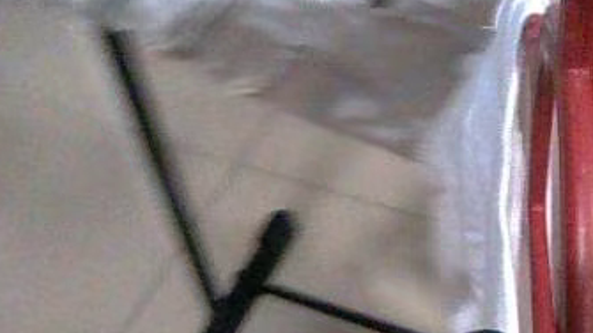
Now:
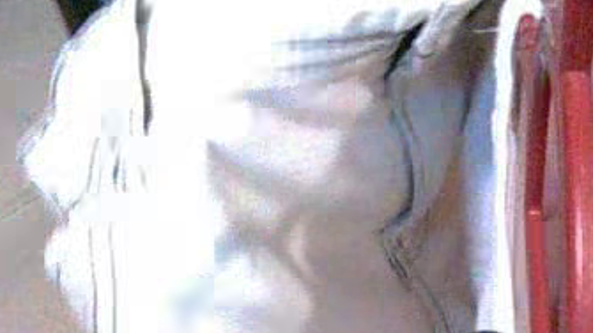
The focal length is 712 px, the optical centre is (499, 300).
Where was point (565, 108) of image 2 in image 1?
on the gripper
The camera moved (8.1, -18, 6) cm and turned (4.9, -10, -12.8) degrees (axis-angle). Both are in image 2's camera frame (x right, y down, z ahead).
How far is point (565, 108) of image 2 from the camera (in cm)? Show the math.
Match in image 1: it moves with the camera, so can't triangulate
Estimated depth ≈ 8.9 cm
